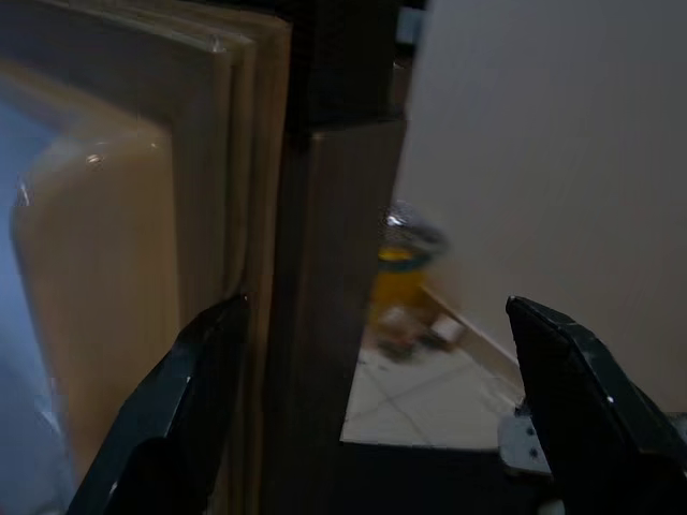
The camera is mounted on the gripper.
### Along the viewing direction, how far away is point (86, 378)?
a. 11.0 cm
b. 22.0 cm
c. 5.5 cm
a

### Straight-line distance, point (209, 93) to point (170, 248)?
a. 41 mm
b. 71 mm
a

